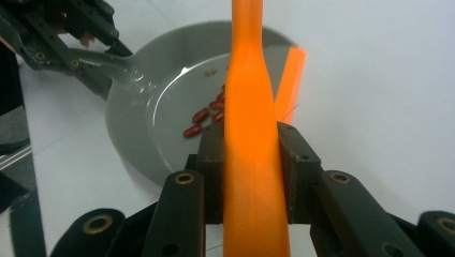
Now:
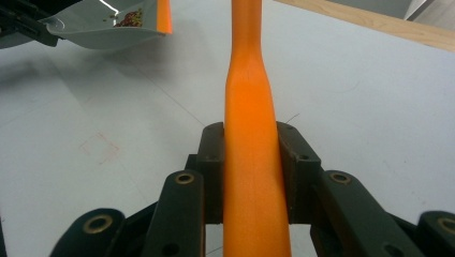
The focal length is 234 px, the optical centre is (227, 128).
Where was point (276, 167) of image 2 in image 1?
moved
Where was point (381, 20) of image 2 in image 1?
out of view
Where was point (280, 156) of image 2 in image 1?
on the gripper
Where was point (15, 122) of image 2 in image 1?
[64, 143]
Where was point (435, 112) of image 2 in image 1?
out of view
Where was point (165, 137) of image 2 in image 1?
hidden
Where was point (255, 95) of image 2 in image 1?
moved
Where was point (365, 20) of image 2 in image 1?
out of view
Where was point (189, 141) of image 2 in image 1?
hidden
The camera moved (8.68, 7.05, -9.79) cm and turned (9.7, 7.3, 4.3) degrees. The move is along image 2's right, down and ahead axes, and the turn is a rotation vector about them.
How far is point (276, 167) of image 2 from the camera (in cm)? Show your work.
Match in image 1: it moved, so can't triangulate
Estimated depth ≈ 8.4 cm
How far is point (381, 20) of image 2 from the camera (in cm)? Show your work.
Match in image 1: out of view, so can't triangulate
Estimated depth ≈ 40.6 cm
